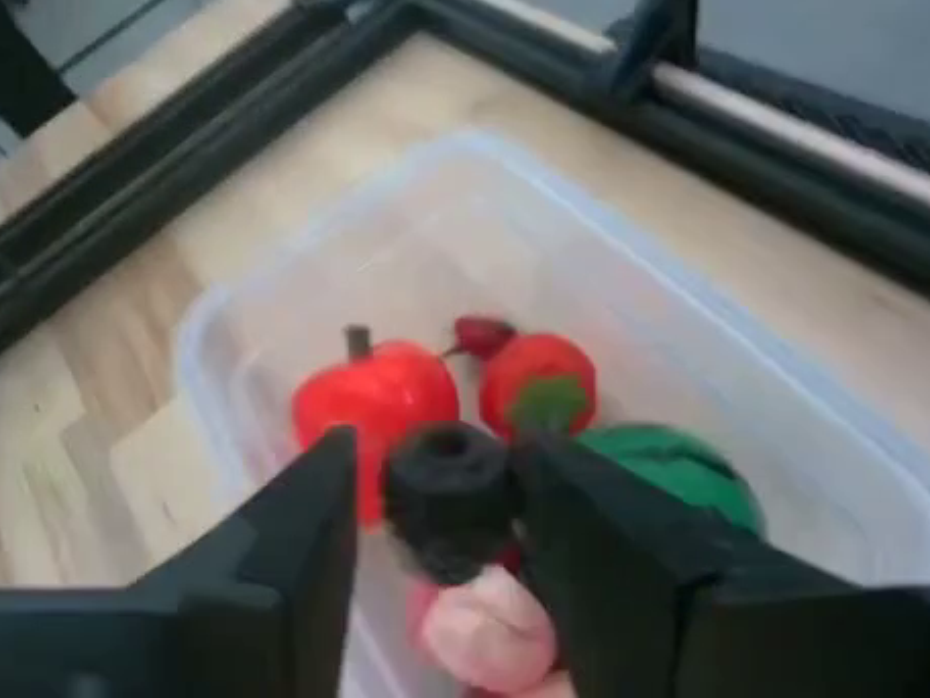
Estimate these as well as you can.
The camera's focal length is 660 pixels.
<question>From the camera's view, does putting your hand on the left side of the small dark bumpy fruit at x=447, y=482 and pushing move the small dark bumpy fruit at x=447, y=482 toward the round green watermelon?</question>
<answer>Yes.</answer>
<question>Is there more horizontal room between the round green watermelon and the left edge of the photo than between it and the right edge?</question>
<answer>Yes.</answer>
<question>Were both items moved onto the same ray from the camera without changing their distances, which would be the occluder, the small dark bumpy fruit at x=447, y=482 or the round green watermelon?</question>
<answer>The small dark bumpy fruit.</answer>
